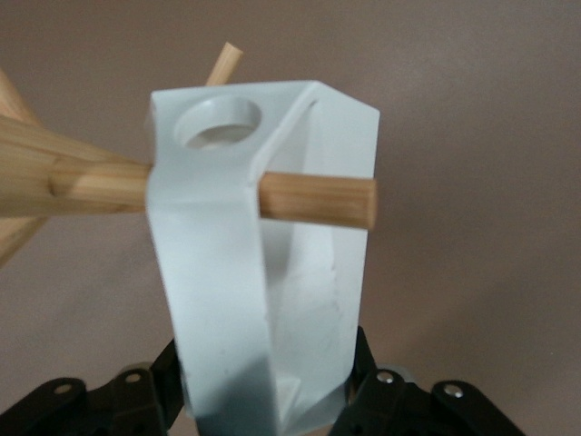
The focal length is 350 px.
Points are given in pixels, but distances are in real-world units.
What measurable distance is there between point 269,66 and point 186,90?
256mm

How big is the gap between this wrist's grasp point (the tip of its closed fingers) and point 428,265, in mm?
243

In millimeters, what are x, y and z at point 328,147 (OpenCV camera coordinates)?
(11, -24, 114)

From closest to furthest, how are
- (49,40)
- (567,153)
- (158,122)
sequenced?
1. (158,122)
2. (49,40)
3. (567,153)

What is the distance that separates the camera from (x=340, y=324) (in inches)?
5.12

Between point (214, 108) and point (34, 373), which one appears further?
point (34, 373)

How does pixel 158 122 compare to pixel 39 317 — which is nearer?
pixel 158 122

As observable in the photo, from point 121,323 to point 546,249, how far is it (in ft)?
1.438

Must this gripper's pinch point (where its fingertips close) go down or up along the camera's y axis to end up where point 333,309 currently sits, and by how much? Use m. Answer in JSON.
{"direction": "up", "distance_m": 0.031}

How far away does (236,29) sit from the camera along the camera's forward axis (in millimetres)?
339

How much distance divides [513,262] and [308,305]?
32.8 cm

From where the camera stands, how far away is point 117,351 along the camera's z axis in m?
0.341

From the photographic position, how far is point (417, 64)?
351 millimetres

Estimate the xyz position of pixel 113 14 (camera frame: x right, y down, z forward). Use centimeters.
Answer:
(-17.1, -19.8, 33.2)

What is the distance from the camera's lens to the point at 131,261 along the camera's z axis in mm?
339

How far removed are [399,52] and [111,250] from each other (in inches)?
13.57

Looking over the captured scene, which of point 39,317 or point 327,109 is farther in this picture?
point 39,317

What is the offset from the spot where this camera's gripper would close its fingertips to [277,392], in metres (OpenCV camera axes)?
(0.005, -0.008, -0.054)

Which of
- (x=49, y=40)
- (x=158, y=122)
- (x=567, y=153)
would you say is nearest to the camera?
(x=158, y=122)

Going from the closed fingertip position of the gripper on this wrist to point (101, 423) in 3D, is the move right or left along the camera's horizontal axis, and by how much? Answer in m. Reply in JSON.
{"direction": "left", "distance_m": 0.046}

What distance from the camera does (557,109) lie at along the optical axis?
361 millimetres

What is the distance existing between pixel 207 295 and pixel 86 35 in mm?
352

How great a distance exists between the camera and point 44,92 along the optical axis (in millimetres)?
330

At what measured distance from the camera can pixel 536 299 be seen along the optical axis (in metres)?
0.364

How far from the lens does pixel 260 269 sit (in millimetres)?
94

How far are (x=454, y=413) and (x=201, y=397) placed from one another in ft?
0.239

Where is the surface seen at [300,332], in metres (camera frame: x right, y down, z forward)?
(0.002, 0.039, 0.123)
